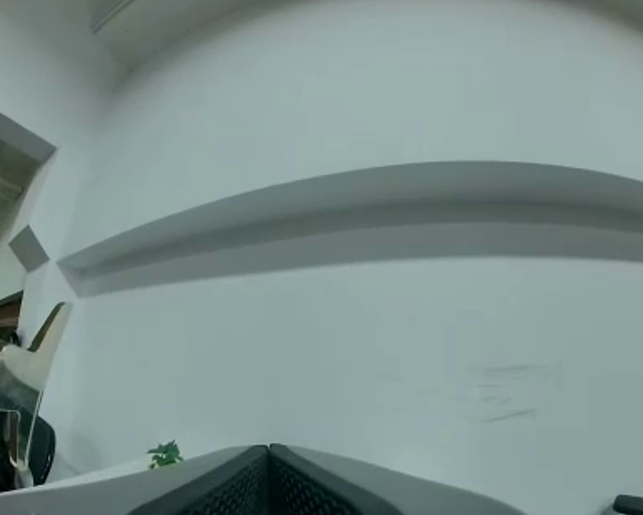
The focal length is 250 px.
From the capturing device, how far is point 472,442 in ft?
1.42

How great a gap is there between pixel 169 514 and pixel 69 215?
1536 mm

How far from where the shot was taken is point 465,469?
410 mm

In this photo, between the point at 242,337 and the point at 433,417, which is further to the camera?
the point at 242,337

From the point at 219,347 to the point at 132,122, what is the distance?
4.091 ft

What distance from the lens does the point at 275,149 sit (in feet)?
2.14

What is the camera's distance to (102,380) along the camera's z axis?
675mm

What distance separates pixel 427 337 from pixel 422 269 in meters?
0.16

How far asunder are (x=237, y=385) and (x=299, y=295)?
0.30 meters

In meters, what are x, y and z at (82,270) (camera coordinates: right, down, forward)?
(-1.198, -0.004, 0.936)

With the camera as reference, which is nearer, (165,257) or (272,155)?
(272,155)

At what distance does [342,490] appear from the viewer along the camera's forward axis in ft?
0.18

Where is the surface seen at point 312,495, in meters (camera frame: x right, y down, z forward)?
(0.001, 0.077, 0.059)

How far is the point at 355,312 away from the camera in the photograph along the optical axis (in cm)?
60.4

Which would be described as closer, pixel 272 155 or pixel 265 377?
pixel 265 377

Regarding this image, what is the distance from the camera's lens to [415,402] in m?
0.49

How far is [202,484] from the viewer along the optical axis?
0.168 feet

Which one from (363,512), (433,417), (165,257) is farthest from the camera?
(165,257)

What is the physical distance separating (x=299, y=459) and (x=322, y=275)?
585mm

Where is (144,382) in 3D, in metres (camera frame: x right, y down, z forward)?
(-0.595, 0.403, 0.635)

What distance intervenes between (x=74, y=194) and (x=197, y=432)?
135.2 cm

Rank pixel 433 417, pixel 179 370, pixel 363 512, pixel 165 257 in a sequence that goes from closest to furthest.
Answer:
1. pixel 363 512
2. pixel 433 417
3. pixel 179 370
4. pixel 165 257

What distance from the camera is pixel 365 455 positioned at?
1.502ft
